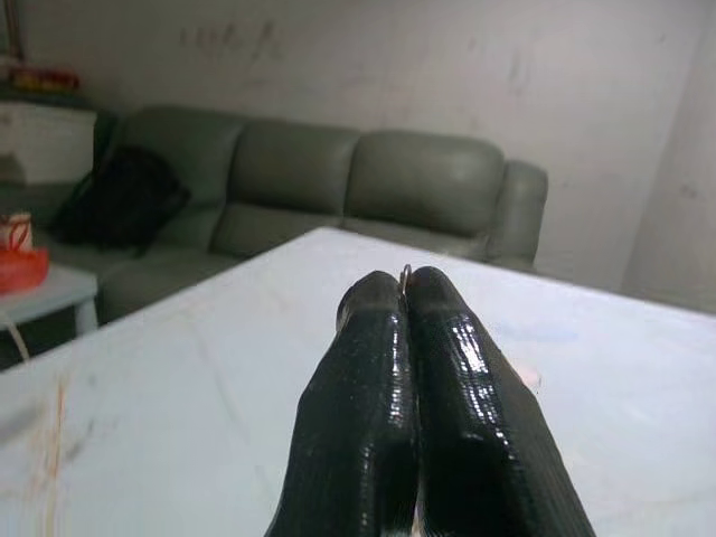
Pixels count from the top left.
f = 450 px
Query: From this vantage point, how far off is the spot at pixel (25, 254)?
Result: 99.8 centimetres
Query: Between the spot at pixel (175, 405) and the spot at pixel (15, 460), which is at greater depth?
Result: the spot at pixel (175, 405)
Query: Report the depth value at the spot at pixel (210, 357).
Result: 40.4 centimetres
Query: Please compare the spot at pixel (218, 368) and the spot at pixel (243, 298) and say which is nearer to the camera.
Result: the spot at pixel (218, 368)
Query: Let me know the depth of the spot at pixel (172, 302).
Result: 50.0 centimetres
